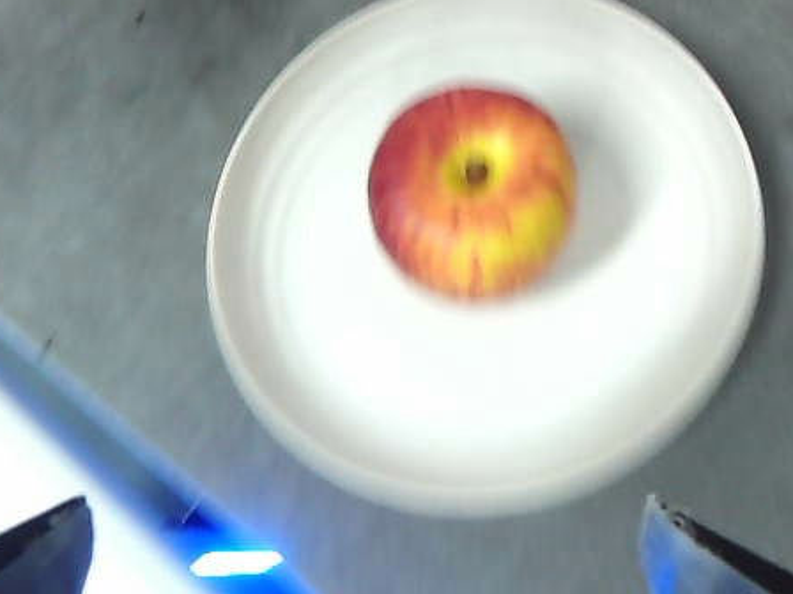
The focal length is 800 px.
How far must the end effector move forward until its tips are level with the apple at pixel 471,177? Approx. 13.8 centimetres.
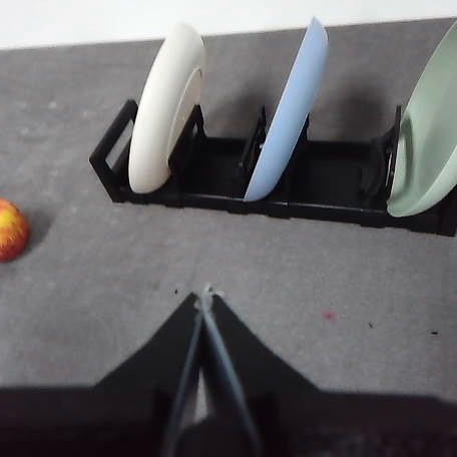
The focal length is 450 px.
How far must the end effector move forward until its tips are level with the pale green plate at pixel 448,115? Approx. 33.1 centimetres.
